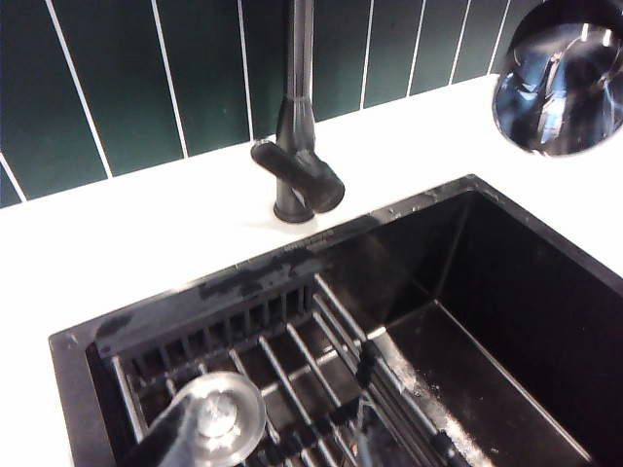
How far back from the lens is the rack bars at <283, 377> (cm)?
42.5 cm.
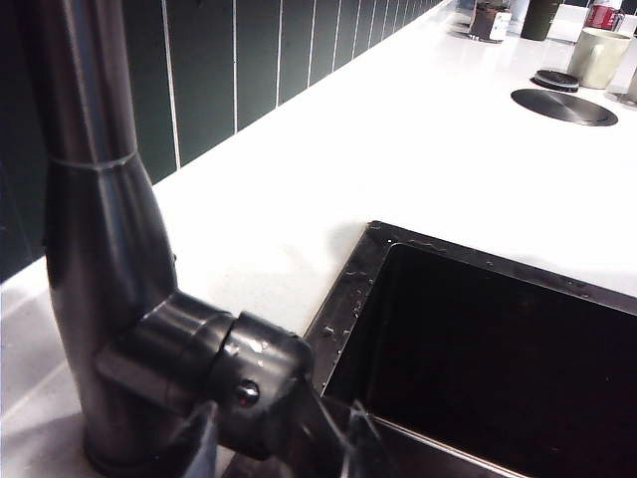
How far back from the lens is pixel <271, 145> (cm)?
42.0 cm.
